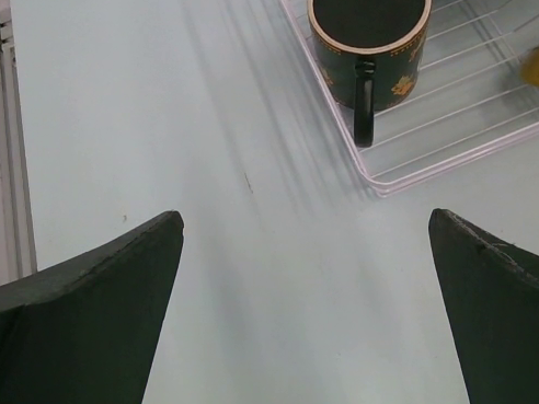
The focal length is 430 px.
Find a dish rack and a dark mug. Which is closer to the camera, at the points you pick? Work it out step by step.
Dish rack: at (470, 107), depth ≈ 45.0 cm
Dark mug: at (369, 3), depth ≈ 36.0 cm
Compare the depths: 36.0 < 45.0
Closer to the camera: dark mug
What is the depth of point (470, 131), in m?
0.442
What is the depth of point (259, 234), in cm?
43.4
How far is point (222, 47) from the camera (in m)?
0.514
